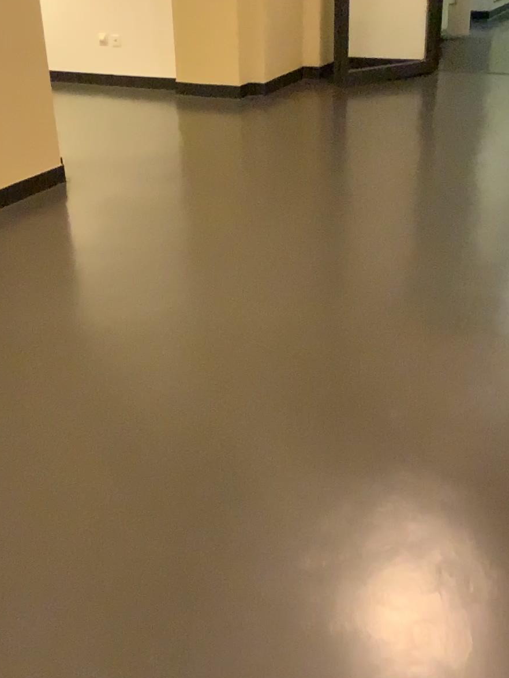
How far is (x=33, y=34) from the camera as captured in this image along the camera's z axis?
4624mm

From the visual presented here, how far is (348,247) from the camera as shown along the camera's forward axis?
397cm

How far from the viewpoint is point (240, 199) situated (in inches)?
181

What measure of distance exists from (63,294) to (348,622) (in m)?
2.07

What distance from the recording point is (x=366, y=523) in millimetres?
2245

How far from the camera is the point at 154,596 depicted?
2017mm

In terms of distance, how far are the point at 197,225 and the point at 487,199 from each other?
1.41 meters

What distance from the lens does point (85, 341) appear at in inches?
126

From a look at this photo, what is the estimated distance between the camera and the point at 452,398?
2.78 meters

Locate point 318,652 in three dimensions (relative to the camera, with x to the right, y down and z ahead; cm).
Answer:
(13, 64, 185)

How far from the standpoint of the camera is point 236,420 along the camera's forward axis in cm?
271

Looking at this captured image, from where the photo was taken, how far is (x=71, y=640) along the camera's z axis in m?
1.90

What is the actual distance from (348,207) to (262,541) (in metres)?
2.54

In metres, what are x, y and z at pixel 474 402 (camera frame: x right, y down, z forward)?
(0.66, 0.19, 2.76)

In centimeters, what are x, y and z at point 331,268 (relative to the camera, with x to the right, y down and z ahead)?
(31, -29, 375)

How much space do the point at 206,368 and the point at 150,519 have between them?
0.82 meters
